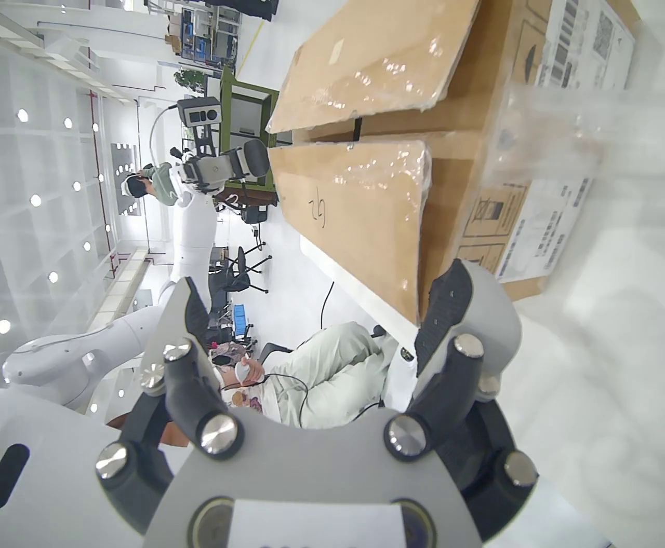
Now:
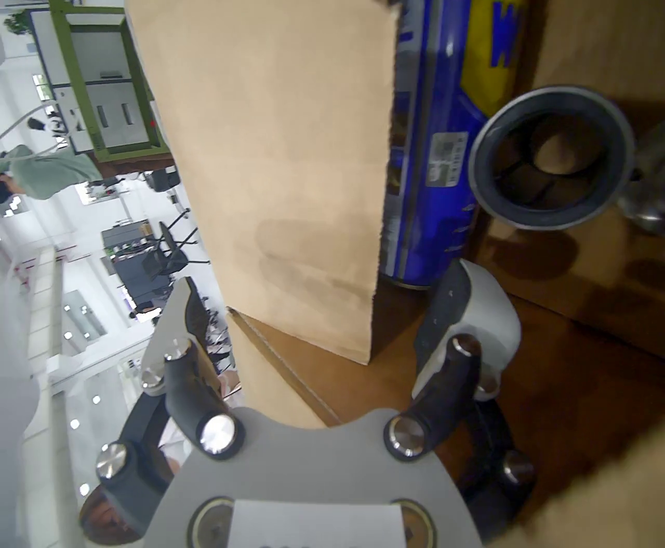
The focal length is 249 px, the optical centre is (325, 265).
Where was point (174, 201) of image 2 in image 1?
[256, 234]
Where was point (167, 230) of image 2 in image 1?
[243, 255]
